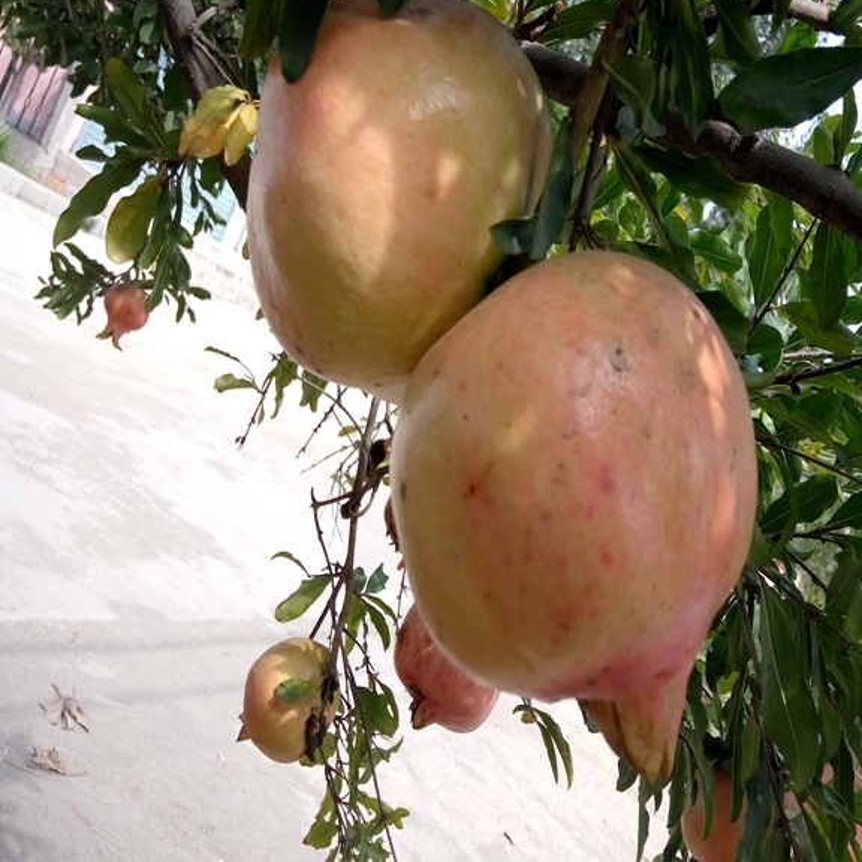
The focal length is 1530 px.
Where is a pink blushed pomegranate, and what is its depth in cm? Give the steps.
Pixel: (579, 491)
Edge pixels: (570, 258), (638, 769)
Apparent size = √((638 − 570)² + (769 − 258)²) = 516 px
True size ≈ 12.0 cm
Depth = focal length × true size / apparent size = 1530 × 12.0 / 516 = 35.6 cm
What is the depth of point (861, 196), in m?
0.489
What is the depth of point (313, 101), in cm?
38.9
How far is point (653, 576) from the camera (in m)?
0.344
